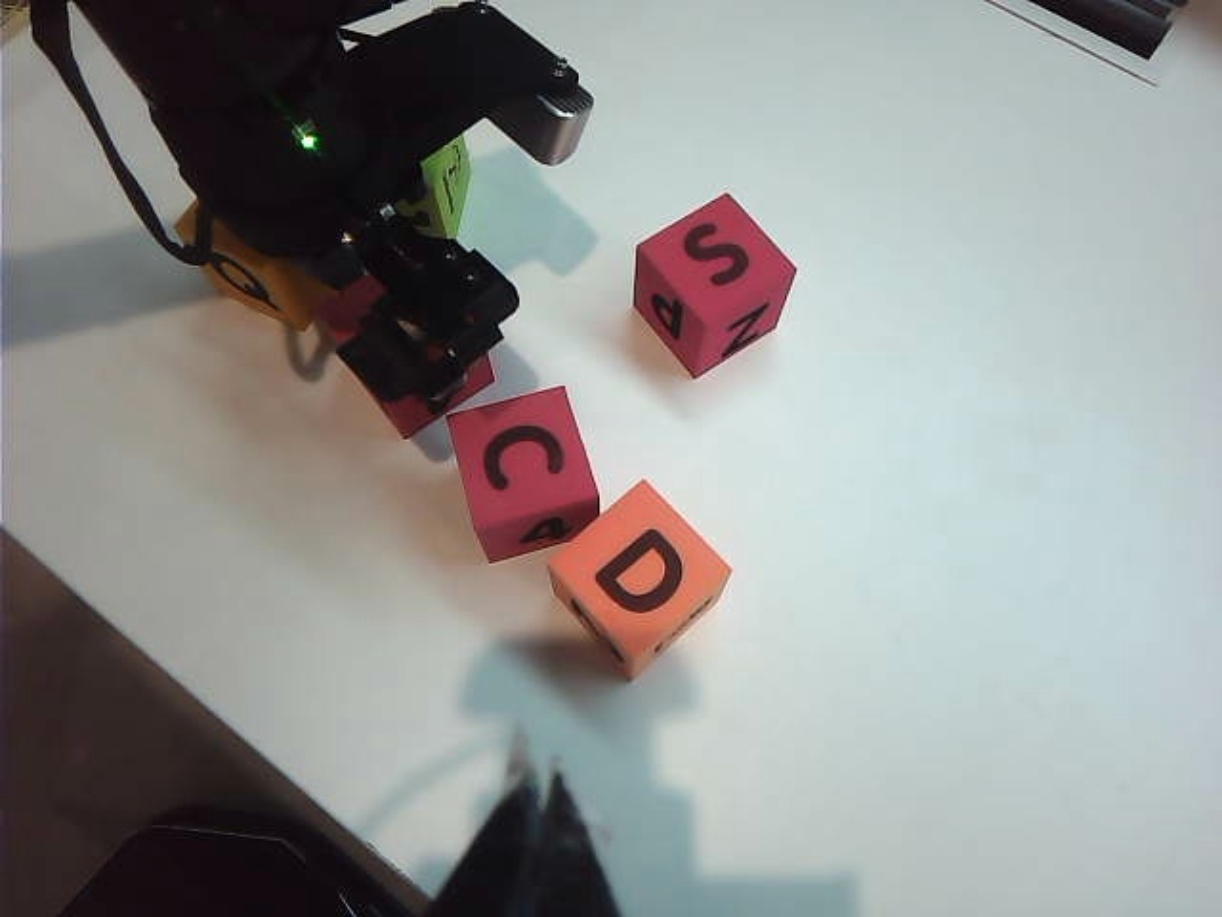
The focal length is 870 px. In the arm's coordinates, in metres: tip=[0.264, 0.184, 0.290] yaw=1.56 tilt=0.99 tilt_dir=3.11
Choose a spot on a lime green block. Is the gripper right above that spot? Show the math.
Lime green block: pixel (434, 214)
Where the gripper would land: (585, 844)
Error right in the image ≈ -0.081 m
Error up in the image ≈ 0.266 m
Image right, in the arm's axes = (cos(yaw), sin(yaw)) = (cos(1.56), sin(1.56)) = (0.011, 1.000)
Image up, in the arm's axes = (-sin(yaw), cos(yaw)) = (-1.000, 0.011)
Move = error right × image right + error up × image up = -0.081 × (0.011, 1.000) + 0.266 × (-1.000, 0.011) = (-0.267, -0.078) m
Goal = tip + move = (0.264, 0.184) + (-0.267, -0.078) = (-0.003, 0.106) m
Length of the move = √((-0.267)² + (-0.078)²) = 0.278 m
Lined up (within 0.02 m)? 0.278 ≥ 0.02, so no
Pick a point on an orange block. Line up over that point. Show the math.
Orange block: pixel (638, 574)
Where the gripper would land: (585, 844)
Error right in the image ≈ 0.017 m
Error up in the image ≈ 0.092 m
Image right, in the arm's axes = (cos(yaw), sin(yaw)) = (cos(1.56), sin(1.56)) = (0.011, 1.000)
Image up, in the arm's axes = (-sin(yaw), cos(yaw)) = (-1.000, 0.011)
Move = error right × image right + error up × image up = 0.017 × (0.011, 1.000) + 0.092 × (-1.000, 0.011) = (-0.092, 0.018) m
Goal = tip + move = (0.264, 0.184) + (-0.092, 0.018) = (0.172, 0.202) m
Length of the move = √((-0.092)² + 0.018²) = 0.094 m
Already lined up (within 0.02 m)? 0.094 ≥ 0.02, so no
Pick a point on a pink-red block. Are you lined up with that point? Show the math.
Pink-red block: pixel (715, 281)
Where the gripper would land: (585, 844)
Error right in the image ≈ 0.048 m
Error up in the image ≈ 0.222 m
Image right, in the arm's axes = (cos(yaw), sin(yaw)) = (cos(1.56), sin(1.56)) = (0.011, 1.000)
Image up, in the arm's axes = (-sin(yaw), cos(yaw)) = (-1.000, 0.011)
Move = error right × image right + error up × image up = 0.048 × (0.011, 1.000) + 0.222 × (-1.000, 0.011) = (-0.221, 0.050) m
Goal = tip + move = (0.264, 0.184) + (-0.221, 0.050) = (0.043, 0.234) m
Length of the move = √((-0.221)² + 0.050²) = 0.227 m
Lined up (within 0.02 m)? 0.227 ≥ 0.02, so no
